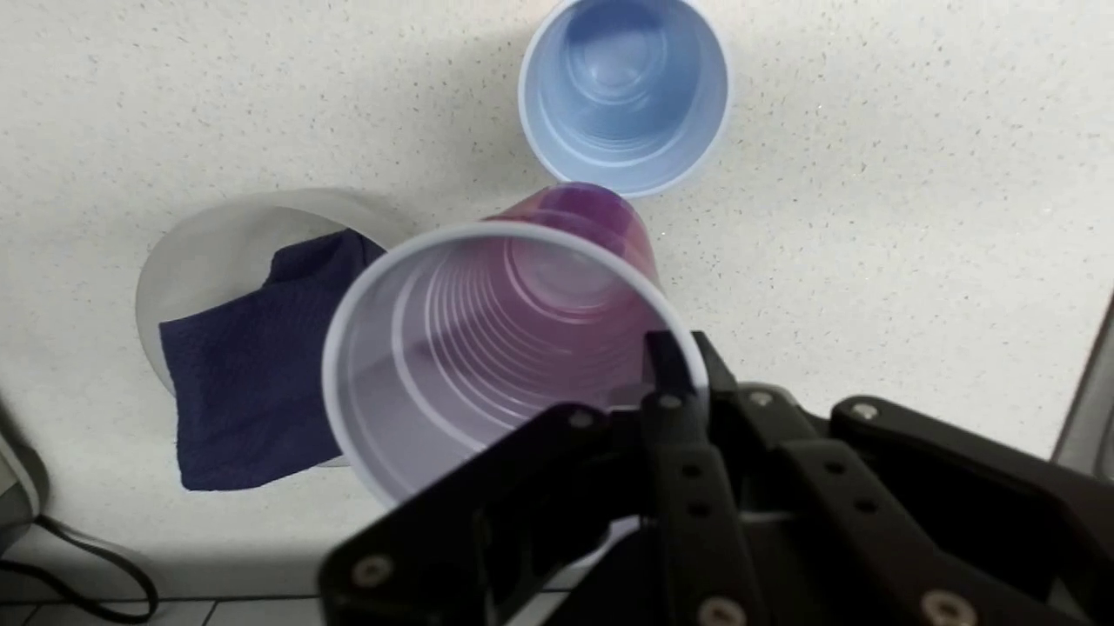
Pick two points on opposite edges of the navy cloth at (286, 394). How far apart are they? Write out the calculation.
Real size ≈ 13.6 cm
Edges: (269, 275), (297, 471)
Size in the image = √((297 − 269)² + (471 − 275)²) = 198 px
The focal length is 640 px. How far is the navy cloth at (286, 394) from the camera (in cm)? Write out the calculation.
Distance = focal length × real size ÷ size in the image = 640 × 13.6 ÷ 198 = 44.0 cm
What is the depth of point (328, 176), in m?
0.439
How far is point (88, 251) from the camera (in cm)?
47.8
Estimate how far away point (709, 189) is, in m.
0.426
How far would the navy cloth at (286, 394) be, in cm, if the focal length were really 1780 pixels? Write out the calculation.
Distance = focal length × real size ÷ size in the image = 1780 × 13.6 ÷ 198 = 122.3 cm
